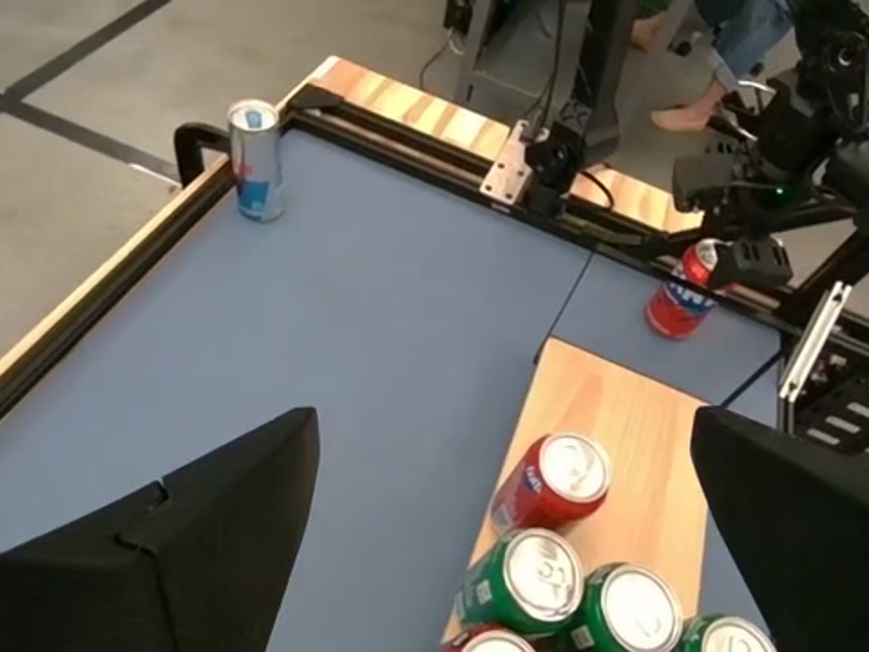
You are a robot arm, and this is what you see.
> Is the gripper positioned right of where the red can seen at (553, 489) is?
No
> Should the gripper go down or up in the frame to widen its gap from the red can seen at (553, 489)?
Up
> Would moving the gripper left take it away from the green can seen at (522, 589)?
Yes
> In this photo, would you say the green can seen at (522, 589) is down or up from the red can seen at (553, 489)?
Down
